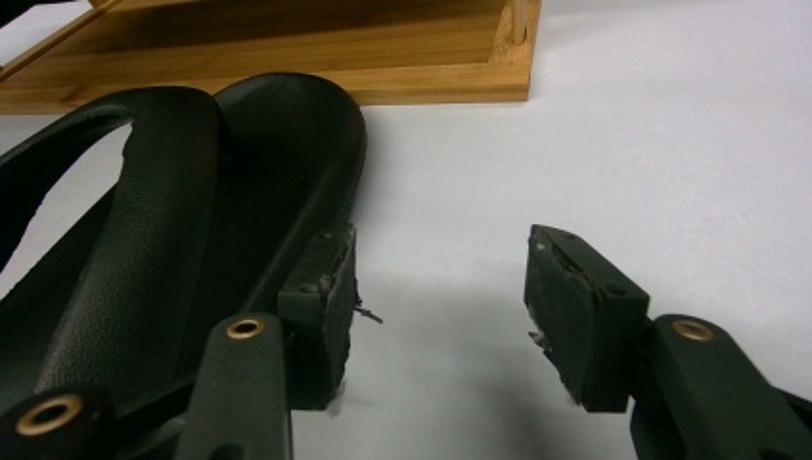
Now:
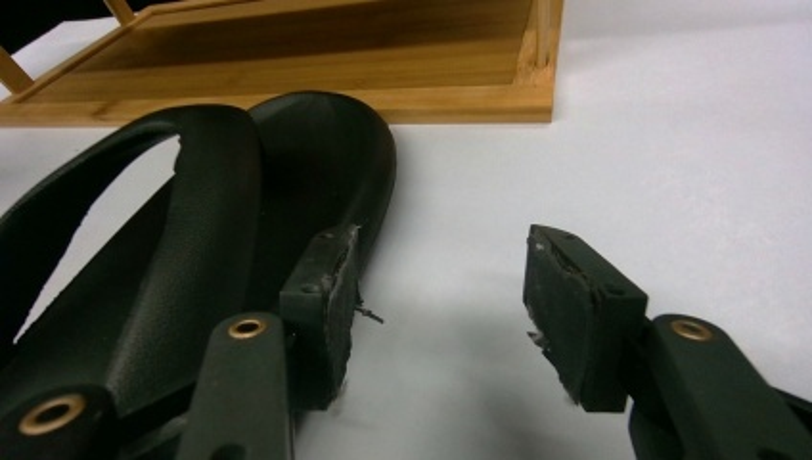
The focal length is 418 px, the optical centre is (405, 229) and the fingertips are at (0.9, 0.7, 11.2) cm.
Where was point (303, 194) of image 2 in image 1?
[269, 179]
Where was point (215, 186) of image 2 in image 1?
[165, 171]
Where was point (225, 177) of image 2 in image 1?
[175, 161]
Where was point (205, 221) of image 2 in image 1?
[152, 208]
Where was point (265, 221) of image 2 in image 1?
[229, 207]
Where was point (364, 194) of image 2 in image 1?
[332, 178]
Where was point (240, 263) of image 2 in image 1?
[192, 251]
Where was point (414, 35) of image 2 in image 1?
[390, 14]
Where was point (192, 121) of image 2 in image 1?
[146, 104]
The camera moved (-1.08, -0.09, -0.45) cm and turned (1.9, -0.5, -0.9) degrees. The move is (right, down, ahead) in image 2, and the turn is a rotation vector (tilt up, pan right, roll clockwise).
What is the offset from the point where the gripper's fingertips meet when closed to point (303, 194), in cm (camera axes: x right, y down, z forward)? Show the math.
In image 1: (269, 179)
Lens distortion: small
With the camera's turn undone = (269, 179) rotated by (-1.9, 0.5, 0.9) degrees = (274, 191)
Disparity in x = 274 − 303 = -29 px
Pixels from centre = 274 − 405 = -131 px
Depth = (focal length × move right − pixels from centre × move ahead) ÷ disparity = (418 × (-1.08) − (-131) × (-0.45)) ÷ (-29) = (-451.44 − 58.95) ÷ (-29) = -510.39 ÷ (-29) = 17.6 cm
Right of the camera = (x − centre x) × depth ÷ focal length = (303 − 405) × 17.6 ÷ 418 = -4.3 cm
Down from the camera = (y − centre y) × depth ÷ focal length = (194 − 229) × 17.6 ÷ 418 = -1.5 cm
From the fingertips = (right, down, depth) − fingertips = (-4.3, -1.5, 17.6) − (0.9, 0.7, 11.2) = (-5.2, -2.2, 6.4) cm
Would closing now pinch that exact spot? no
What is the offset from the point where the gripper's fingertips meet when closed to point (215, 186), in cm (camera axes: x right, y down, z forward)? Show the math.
In image 1: (165, 171)
Lens distortion: small
With the camera's turn undone = (165, 171) rotated by (-1.9, 0.5, 0.9) degrees = (172, 182)
Disparity in x = 172 − 215 = -43 px
Pixels from centre = 172 − 405 = -233 px
Depth = (focal length × move right − pixels from centre × move ahead) ÷ disparity = (418 × (-1.08) − (-233) × (-0.45)) ÷ (-43) = (-451.44 − 104.85) ÷ (-43) = -556.29 ÷ (-43) = 12.9 cm
Right of the camera = (x − centre x) × depth ÷ focal length = (215 − 405) × 12.9 ÷ 418 = -5.9 cm
Down from the camera = (y − centre y) × depth ÷ focal length = (186 − 229) × 12.9 ÷ 418 = -1.3 cm
From the fingertips = (right, down, depth) − fingertips = (-5.9, -1.3, 12.9) − (0.9, 0.7, 11.2) = (-6.8, -2.0, 1.7) cm
Would closing now pinch that exact spot? no
